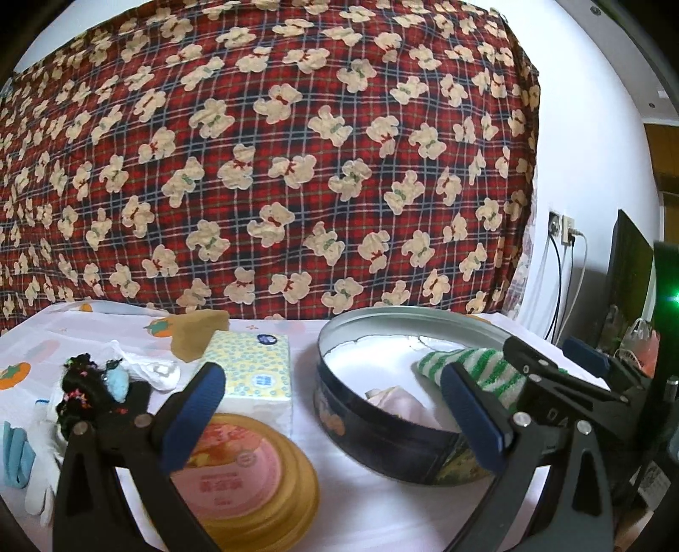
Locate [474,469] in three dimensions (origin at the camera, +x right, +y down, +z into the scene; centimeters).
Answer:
(11.1, 14.0, 14.4)

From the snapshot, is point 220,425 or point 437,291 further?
point 437,291

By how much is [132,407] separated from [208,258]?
0.913ft

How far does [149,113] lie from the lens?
11.26 inches

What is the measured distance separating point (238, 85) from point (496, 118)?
55.8 centimetres

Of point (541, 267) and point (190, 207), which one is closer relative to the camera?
point (190, 207)

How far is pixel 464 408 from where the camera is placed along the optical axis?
3.26 inches

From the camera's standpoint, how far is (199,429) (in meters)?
0.08

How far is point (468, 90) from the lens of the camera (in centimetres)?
36.5

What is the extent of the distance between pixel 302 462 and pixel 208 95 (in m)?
0.49

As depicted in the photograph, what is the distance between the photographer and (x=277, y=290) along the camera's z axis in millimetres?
460

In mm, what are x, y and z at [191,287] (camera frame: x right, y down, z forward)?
(-250, -5, 413)

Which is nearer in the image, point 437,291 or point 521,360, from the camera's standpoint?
point 521,360

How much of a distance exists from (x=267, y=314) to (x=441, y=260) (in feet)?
1.20

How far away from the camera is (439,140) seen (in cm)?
40.1

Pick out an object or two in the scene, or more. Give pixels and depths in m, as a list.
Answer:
- sponge [196, 336]: 0.311 m
- pink cloth [399, 403]: 0.226 m
- lid [249, 476]: 0.115 m
- tissue pack [254, 368]: 0.220 m

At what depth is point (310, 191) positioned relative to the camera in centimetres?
39.4

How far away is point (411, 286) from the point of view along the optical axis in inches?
19.96
